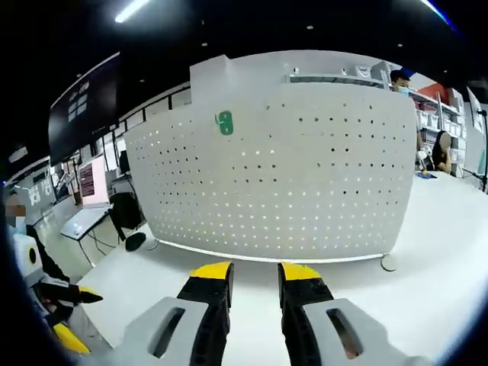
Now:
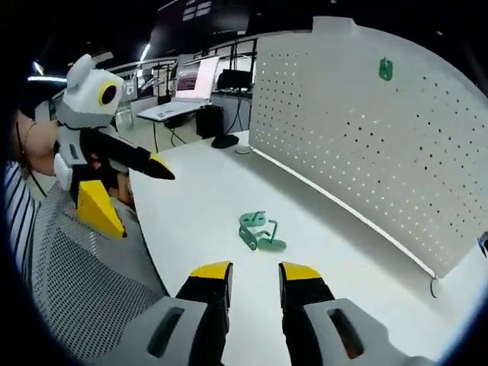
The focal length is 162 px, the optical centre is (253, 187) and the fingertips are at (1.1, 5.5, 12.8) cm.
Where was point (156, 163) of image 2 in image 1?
[86, 293]
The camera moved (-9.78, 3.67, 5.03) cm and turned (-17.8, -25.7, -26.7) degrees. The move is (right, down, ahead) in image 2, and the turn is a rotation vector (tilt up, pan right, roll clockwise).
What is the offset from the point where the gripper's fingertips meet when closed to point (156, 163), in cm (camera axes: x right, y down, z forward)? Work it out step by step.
Match in image 1: (86, 293)
Lens distortion: too large to triangulate
Depth ≈ 18.3 cm
Right of the camera ≈ -12.7 cm
Down from the camera ≈ -3.1 cm
From the fingertips = (right, down, depth) - fingertips = (-12.7, -3.1, 18.3) - (1.1, 5.5, 12.8) = (-13.8, -8.6, 5.5) cm
If I closed now, would that point be between the fingertips? no
